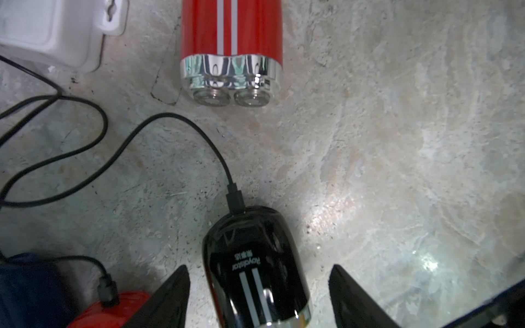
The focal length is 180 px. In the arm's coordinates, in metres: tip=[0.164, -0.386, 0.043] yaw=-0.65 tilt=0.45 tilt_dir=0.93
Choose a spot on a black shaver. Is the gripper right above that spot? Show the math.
Black shaver: at (249, 244)
Going straight down, the gripper lands at: (259, 270)
Gap right in the image ~ -0.005 m
Gap up in the image ~ 0.014 m
Image right, in the arm's axes = (cos(yaw), sin(yaw)) = (cos(-0.65), sin(-0.65)) = (0.796, -0.605)
Image up, in the arm's axes = (-sin(yaw), cos(yaw)) = (0.605, 0.796)
Move = gap right * image right + gap up * image up = -0.005 * (0.796, -0.605) + 0.014 * (0.605, 0.796) = (0.004, 0.014) m
Goal = tip + move = (0.164, -0.386) + (0.004, 0.014) = (0.168, -0.372) m
Distance to move = sqrt(0.004**2 + 0.014**2) = 0.015 m
Lined up (within 0.02 m)? 0.015 < 0.02, so yes
